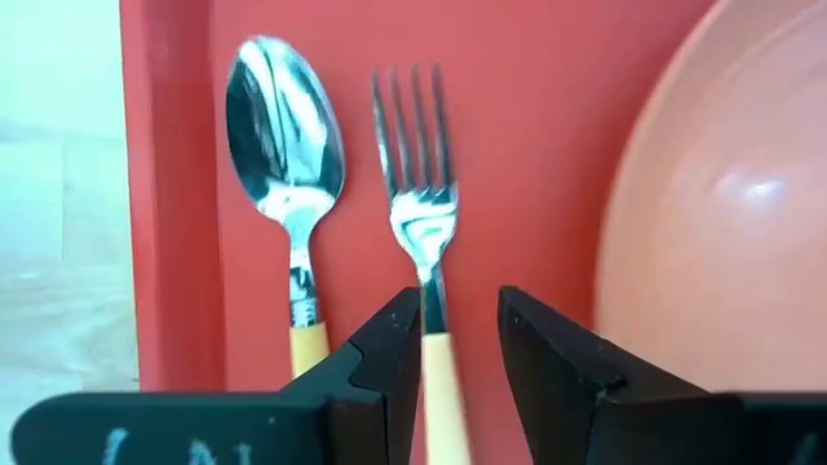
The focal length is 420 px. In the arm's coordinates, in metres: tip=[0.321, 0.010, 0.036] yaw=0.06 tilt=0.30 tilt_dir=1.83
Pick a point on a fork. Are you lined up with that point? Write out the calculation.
Fork: at (424, 233)
Going straight down, the gripper lands at: (452, 275)
Error right in the image ≈ -0.010 m
Error up in the image ≈ 0.017 m
Image right, in the arm's axes = (cos(yaw), sin(yaw)) = (cos(0.06), sin(0.06)) = (0.998, 0.060)
Image up, in the arm's axes = (-sin(yaw), cos(yaw)) = (-0.060, 0.998)
Move = error right × image right + error up × image up = -0.010 × (0.998, 0.060) + 0.017 × (-0.060, 0.998) = (-0.011, 0.016) m
New position = tip + move = (0.321, 0.010) + (-0.011, 0.016) = (0.310, 0.026) m
Length of the move = √((-0.011)² + 0.016²) = 0.019 m
Lined up (within 0.02 m)? 0.019 < 0.02, so yes
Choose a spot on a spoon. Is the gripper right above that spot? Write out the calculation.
Spoon: at (287, 142)
Going straight down, the gripper lands at: (452, 275)
Error right in the image ≈ -0.062 m
Error up in the image ≈ 0.052 m
Image right, in the arm's axes = (cos(yaw), sin(yaw)) = (cos(0.06), sin(0.06)) = (0.998, 0.060)
Image up, in the arm's axes = (-sin(yaw), cos(yaw)) = (-0.060, 0.998)
Move = error right × image right + error up × image up = -0.062 × (0.998, 0.060) + 0.052 × (-0.060, 0.998) = (-0.065, 0.048) m
New position = tip + move = (0.321, 0.010) + (-0.065, 0.048) = (0.256, 0.058) m
Length of the move = √((-0.065)² + 0.048²) = 0.081 m
Lined up (within 0.02 m)? 0.081 ≥ 0.02, so no
